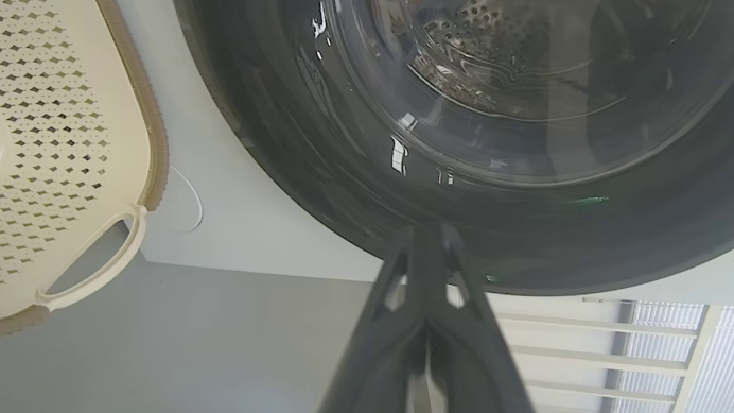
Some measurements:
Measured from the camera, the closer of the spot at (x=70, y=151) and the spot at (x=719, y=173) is the spot at (x=719, y=173).
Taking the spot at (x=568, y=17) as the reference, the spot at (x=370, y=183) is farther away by 2.5 inches.
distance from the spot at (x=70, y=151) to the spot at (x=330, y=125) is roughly 8.2 inches
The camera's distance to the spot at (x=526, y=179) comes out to 14.5 inches.
